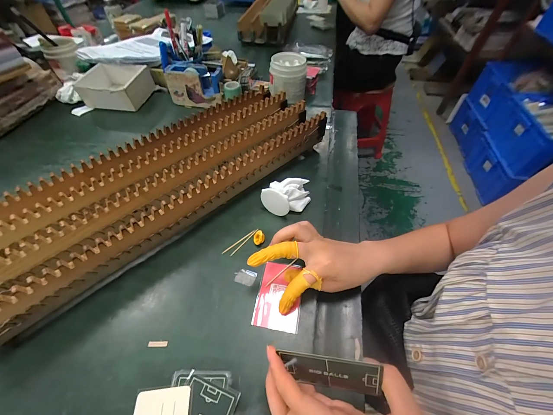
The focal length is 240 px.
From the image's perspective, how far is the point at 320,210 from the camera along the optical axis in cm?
42.0

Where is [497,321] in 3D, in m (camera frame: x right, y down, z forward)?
(0.195, 0.100, 0.211)

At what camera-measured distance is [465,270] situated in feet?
0.833

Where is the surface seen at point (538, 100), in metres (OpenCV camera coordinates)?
(1.367, -0.558, 1.253)

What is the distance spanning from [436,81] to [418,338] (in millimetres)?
2498

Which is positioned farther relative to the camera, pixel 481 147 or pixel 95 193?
pixel 481 147

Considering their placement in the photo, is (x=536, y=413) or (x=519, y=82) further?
(x=519, y=82)

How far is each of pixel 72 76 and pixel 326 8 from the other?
3.577ft

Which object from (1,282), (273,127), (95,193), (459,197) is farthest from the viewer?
(459,197)

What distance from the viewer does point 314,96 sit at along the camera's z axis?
70.5cm

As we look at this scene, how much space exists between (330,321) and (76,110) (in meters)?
0.737

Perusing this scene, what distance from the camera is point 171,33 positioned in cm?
60.2

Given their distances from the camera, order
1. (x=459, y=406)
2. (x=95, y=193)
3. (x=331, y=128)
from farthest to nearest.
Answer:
1. (x=331, y=128)
2. (x=95, y=193)
3. (x=459, y=406)

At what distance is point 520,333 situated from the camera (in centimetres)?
19.5

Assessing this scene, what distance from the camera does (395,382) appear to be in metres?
0.186

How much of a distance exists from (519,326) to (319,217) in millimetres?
262

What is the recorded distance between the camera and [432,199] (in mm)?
1418

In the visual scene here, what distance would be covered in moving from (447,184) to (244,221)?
156.8 centimetres

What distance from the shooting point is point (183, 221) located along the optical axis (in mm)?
356

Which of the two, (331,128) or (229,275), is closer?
(229,275)

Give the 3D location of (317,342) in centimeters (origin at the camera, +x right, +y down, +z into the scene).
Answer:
(5.1, 16.7, 29.7)

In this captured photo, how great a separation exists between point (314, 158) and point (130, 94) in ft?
1.513

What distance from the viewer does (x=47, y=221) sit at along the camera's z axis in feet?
1.097
